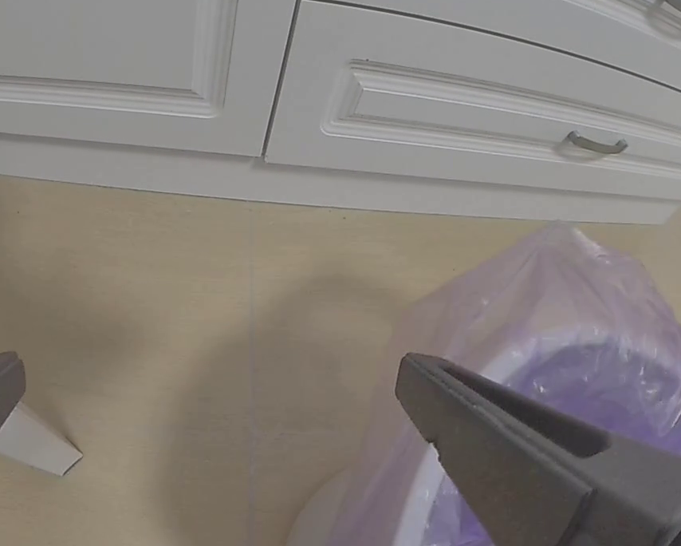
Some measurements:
**Question:** Is the spot at pixel (434, 401) less than 20 centimeters out from the lens? True or false?
**Answer:** True

**Question:** I need to know which is nearer the camera, the spot at pixel (439, 274) or the spot at pixel (229, 248).
**Answer:** The spot at pixel (229, 248)

**Question:** How far from the camera would you say the spot at pixel (84, 474) is?
**Answer:** 29 centimeters

**Question:** Of the spot at pixel (205, 202) and the spot at pixel (367, 39), which lies nearer to the camera?
**Answer:** The spot at pixel (367, 39)

**Question:** depth from camera for the spot at pixel (385, 318)
**Answer:** 46 centimeters

**Question:** Distance of the spot at pixel (84, 474) relative to the spot at pixel (367, 39)?
**Answer:** 42 centimeters

**Question:** Please compute the straight-line distance between the spot at pixel (434, 401) and the spot at pixel (229, 248).
**Answer:** 37 centimeters

